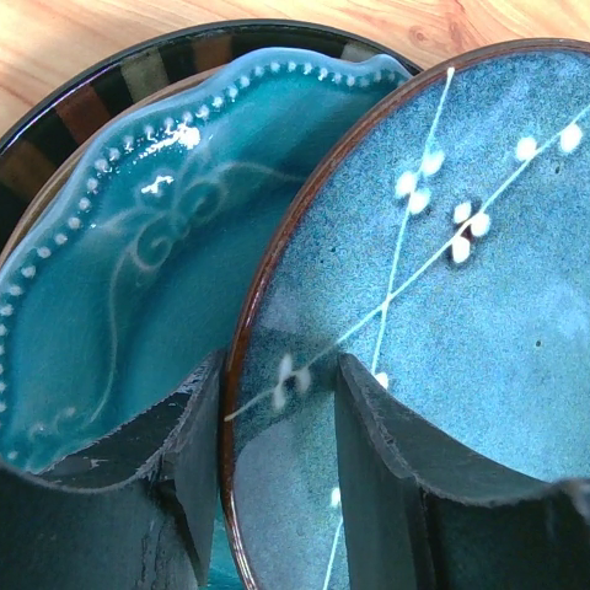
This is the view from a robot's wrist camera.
Camera-to-blue-grey white-flecked plate located at (509,248) range? (in m) Round it.
Seen from the camera, the blue-grey white-flecked plate located at (509,248) lies at a depth of 0.17 metres.
Figure out whether the blue-grey white-flecked plate located at (509,248) lies left or right of the hand.
Compared with the jaws, the blue-grey white-flecked plate located at (509,248) is off to the right.
